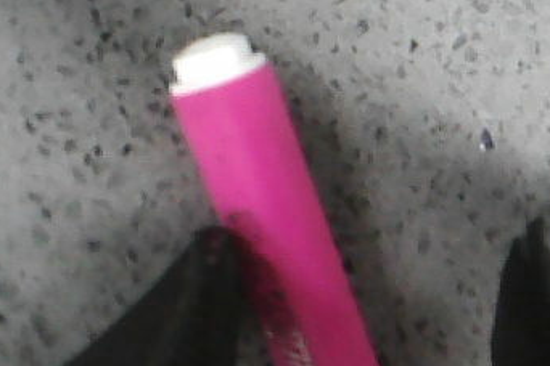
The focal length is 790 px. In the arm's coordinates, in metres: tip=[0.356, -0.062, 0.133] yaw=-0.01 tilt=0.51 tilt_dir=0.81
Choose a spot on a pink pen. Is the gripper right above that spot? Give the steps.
Pink pen: at (282, 228)
Going straight down, the gripper lands at: (350, 280)
Gap right in the picture ≈ -0.011 m
Gap up in the picture ≈ 0.009 m
Picture right, in the arm's axes = (cos(yaw), sin(yaw)) = (cos(-0.01), sin(-0.01)) = (1.000, -0.010)
Picture up, in the arm's axes = (-sin(yaw), cos(yaw)) = (0.010, 1.000)
Move = gap right × picture right + gap up × picture up = -0.011 × (1.000, -0.010) + 0.009 × (0.010, 1.000) = (-0.011, 0.009) m
Target = tip + move = (0.356, -0.062) + (-0.011, 0.009) = (0.345, -0.053) m
Length of the move = √((-0.011)² + 0.009²) = 0.014 m
Lined up (within 0.02 m)? 0.014 < 0.02, so yes
